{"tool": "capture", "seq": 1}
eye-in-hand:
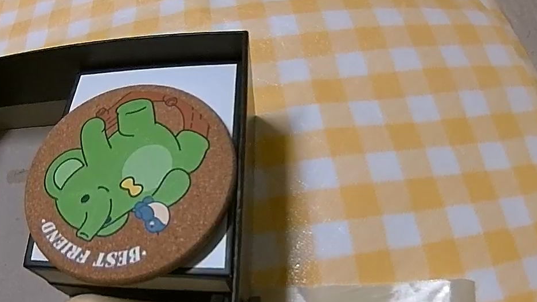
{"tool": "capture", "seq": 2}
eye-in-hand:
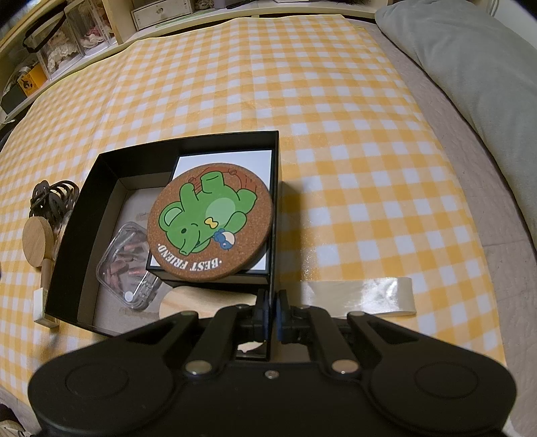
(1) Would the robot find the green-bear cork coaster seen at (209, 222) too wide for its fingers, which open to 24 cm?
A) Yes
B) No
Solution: B) No
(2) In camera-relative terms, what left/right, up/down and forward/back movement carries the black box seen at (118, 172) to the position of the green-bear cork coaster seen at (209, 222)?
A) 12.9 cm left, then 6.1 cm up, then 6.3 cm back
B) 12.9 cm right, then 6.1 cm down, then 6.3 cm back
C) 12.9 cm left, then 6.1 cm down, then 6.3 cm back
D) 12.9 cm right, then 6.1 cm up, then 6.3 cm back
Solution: B) 12.9 cm right, then 6.1 cm down, then 6.3 cm back
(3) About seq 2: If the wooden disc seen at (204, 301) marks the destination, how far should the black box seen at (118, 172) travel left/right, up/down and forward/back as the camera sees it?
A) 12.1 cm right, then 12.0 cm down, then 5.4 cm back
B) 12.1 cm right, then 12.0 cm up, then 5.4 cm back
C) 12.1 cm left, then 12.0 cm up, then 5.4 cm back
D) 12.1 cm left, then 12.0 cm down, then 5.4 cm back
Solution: A) 12.1 cm right, then 12.0 cm down, then 5.4 cm back
